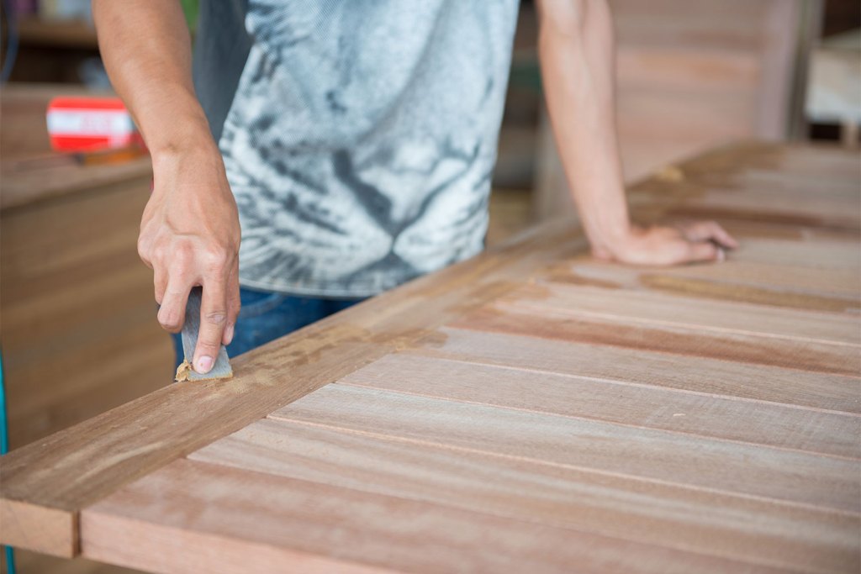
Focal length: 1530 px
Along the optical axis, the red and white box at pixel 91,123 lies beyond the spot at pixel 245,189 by 0.8 m.
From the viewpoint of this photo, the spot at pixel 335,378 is 1.0 m away.
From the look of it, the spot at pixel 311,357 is 1.0 m from the camera.
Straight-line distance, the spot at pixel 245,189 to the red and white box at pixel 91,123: 0.8 m.
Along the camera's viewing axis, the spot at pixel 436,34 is 1.3 m out.
